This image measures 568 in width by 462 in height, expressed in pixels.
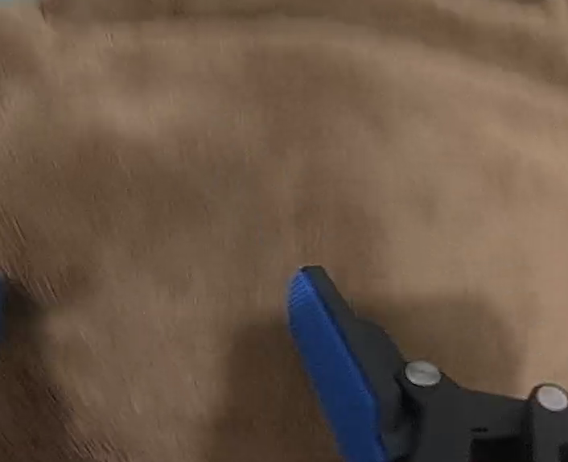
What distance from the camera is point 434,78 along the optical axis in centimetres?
19.6

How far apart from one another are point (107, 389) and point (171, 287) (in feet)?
0.11

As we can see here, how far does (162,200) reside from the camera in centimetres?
14.2

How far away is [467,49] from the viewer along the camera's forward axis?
0.738 feet

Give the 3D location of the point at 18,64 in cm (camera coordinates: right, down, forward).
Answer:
(-8.3, -5.2, 13.6)

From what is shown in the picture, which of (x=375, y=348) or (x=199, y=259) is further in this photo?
(x=199, y=259)

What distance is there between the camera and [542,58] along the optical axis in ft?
0.79

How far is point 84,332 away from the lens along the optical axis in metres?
0.13

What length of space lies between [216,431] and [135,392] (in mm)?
25

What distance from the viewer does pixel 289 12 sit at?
19.9cm

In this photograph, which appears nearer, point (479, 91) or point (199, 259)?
point (199, 259)

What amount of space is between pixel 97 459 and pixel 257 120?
0.11 meters

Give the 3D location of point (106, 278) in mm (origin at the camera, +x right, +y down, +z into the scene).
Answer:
(-48, 14, 132)

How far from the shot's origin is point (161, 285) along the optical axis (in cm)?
13.7

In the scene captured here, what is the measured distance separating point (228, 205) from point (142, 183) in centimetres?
2.7

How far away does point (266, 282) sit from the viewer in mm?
148

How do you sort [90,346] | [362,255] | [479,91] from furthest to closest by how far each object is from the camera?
1. [479,91]
2. [362,255]
3. [90,346]

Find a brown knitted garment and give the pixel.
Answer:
(317, 161)
